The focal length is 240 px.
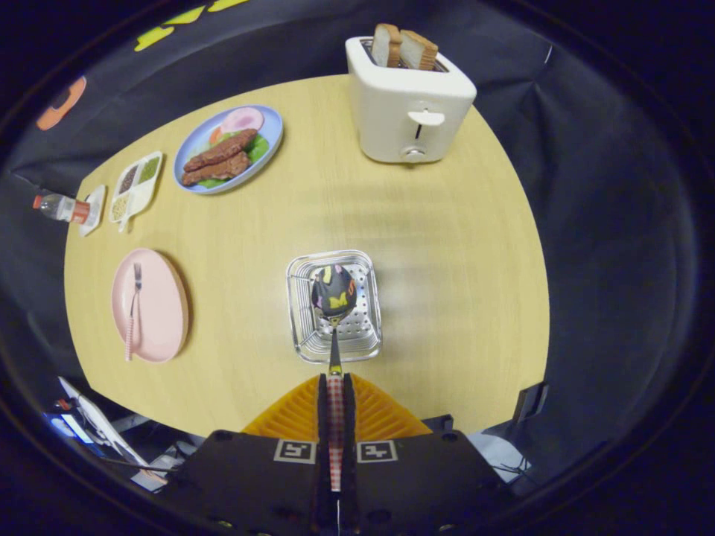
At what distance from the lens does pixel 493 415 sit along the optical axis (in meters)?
0.261

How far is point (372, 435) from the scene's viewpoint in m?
0.073

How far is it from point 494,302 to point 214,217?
1.385ft

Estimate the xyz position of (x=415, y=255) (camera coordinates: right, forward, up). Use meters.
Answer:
(0.072, 0.295, 0.018)

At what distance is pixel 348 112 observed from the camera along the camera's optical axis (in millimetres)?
319

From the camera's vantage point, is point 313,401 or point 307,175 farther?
point 307,175

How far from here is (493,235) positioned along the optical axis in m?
0.297

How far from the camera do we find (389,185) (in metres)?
0.306

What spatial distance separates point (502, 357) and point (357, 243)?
0.911 ft

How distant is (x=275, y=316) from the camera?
0.290 m

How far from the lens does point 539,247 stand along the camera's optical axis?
29.4 cm

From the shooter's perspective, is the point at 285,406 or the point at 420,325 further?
the point at 420,325

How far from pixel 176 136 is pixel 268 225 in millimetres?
372

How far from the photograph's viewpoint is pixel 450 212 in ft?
0.987

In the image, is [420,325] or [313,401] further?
[420,325]

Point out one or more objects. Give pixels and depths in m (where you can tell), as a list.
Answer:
- wooden table [452,246]: 0.296 m
- pink plate [161,313]: 0.281 m
- spoon [334,294]
- white toaster [409,100]: 0.166 m
- wire cutlery holder [366,343]
- divided condiment tray [136,184]

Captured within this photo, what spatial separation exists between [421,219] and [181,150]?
429mm

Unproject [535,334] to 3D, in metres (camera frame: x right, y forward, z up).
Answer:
(0.278, 0.277, -0.114)
